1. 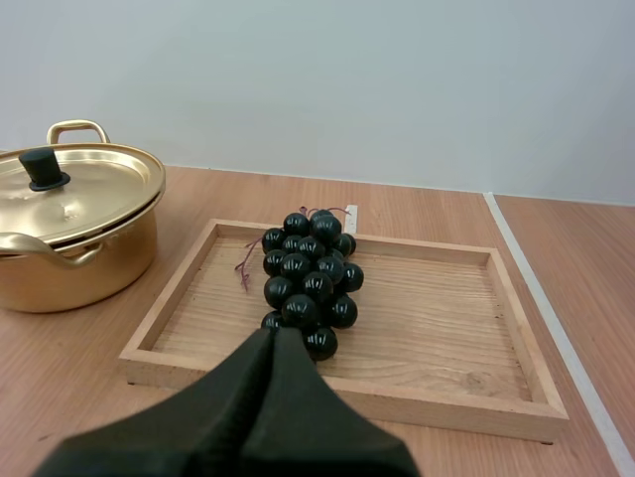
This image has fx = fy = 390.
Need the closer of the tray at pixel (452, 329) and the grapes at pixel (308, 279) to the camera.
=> Of the tray at pixel (452, 329) and the grapes at pixel (308, 279), the lower depth value goes to the grapes.
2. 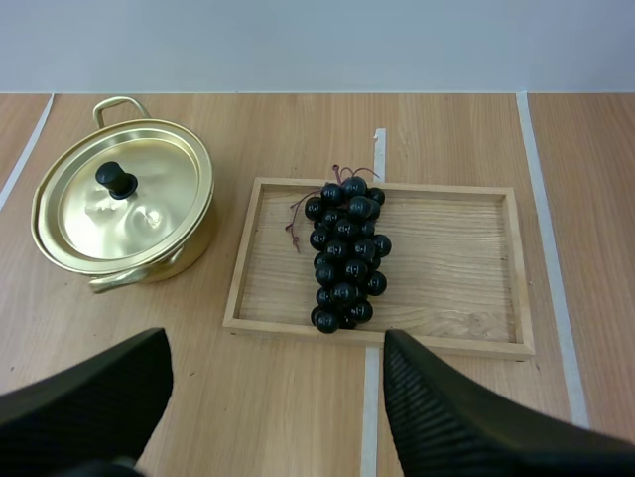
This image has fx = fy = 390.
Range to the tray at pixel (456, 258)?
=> Looking through the camera, the tray at pixel (456, 258) is about 363 mm away.
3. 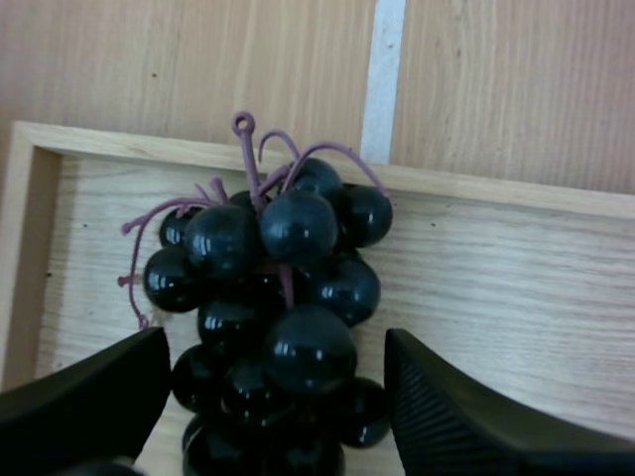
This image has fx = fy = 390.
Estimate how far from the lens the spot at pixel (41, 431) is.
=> From the viewpoint of this photo, the spot at pixel (41, 431) is 65 mm away.
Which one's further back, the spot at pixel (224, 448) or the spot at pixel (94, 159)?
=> Checking the spot at pixel (224, 448) against the spot at pixel (94, 159), the farther from the camera turns out to be the spot at pixel (94, 159).
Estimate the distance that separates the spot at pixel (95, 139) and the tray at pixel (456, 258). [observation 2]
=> The real-world distance between the spot at pixel (95, 139) and the tray at pixel (456, 258) is approximately 377 mm.
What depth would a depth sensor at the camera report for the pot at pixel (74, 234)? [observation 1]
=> By my estimate, the pot at pixel (74, 234) is 245 mm from the camera.
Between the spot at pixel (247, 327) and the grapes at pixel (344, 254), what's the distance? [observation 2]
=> The grapes at pixel (344, 254) lie at a distance from the spot at pixel (247, 327) of about 107 mm.
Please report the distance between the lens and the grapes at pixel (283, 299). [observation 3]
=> The grapes at pixel (283, 299) sit 113 mm from the camera.
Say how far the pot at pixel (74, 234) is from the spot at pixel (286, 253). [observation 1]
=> In the real scene, the pot at pixel (74, 234) and the spot at pixel (286, 253) are separated by 137 mm, point to point.
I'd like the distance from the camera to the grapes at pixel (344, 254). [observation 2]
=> The estimated depth of the grapes at pixel (344, 254) from the camera is 322 mm.
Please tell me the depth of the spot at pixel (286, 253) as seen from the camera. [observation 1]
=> The spot at pixel (286, 253) sits 279 mm from the camera.
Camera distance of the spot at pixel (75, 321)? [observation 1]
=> By my estimate, the spot at pixel (75, 321) is 283 mm from the camera.
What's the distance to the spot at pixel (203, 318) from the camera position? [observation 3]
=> In camera coordinates, the spot at pixel (203, 318) has a depth of 109 mm.
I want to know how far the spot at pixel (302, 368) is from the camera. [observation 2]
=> The range from the camera to the spot at pixel (302, 368) is 340 mm.
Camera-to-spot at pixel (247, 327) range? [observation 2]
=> The distance from the camera to the spot at pixel (247, 327) is 338 mm.
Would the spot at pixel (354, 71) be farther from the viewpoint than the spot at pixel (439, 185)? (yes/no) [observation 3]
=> Yes
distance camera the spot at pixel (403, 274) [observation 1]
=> The spot at pixel (403, 274) appears at a camera distance of 328 mm.
